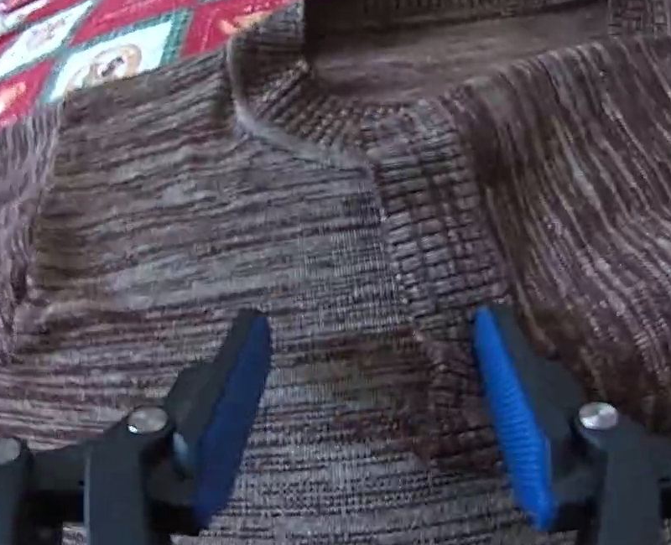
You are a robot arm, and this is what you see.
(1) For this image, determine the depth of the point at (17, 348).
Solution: 15.3 centimetres
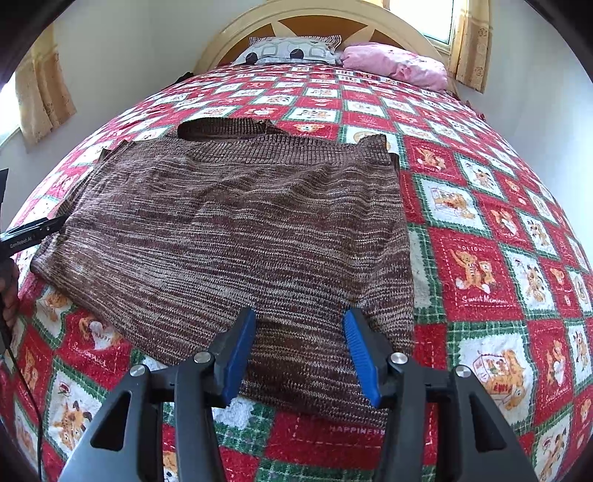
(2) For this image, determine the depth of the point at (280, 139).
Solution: 23.6 centimetres
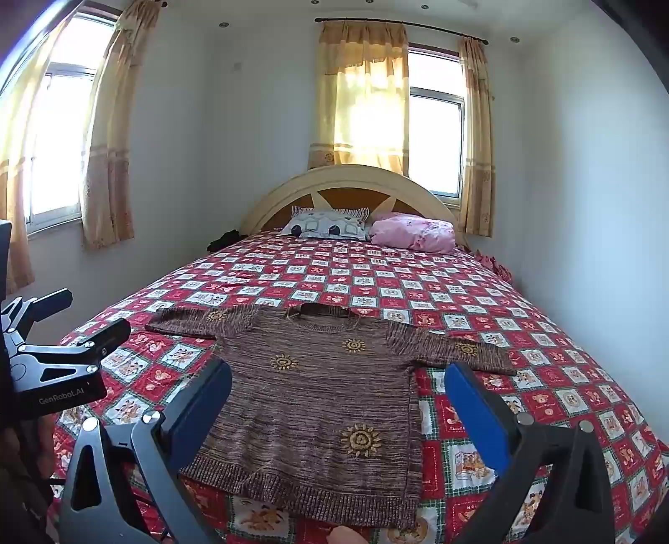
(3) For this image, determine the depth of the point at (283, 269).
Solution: 109.8 centimetres
